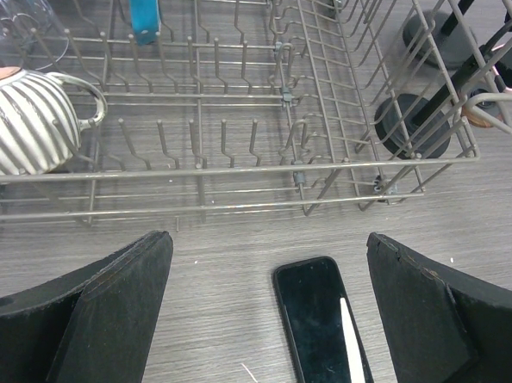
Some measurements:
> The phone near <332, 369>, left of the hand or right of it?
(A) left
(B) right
(B) right
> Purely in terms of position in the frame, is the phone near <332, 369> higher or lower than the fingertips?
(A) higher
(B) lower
(B) lower
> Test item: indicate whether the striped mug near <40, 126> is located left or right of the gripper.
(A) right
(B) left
(B) left
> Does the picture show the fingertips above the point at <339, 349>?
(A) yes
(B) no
(A) yes
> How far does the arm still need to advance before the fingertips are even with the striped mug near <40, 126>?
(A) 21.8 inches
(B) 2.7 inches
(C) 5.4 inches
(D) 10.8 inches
(C) 5.4 inches
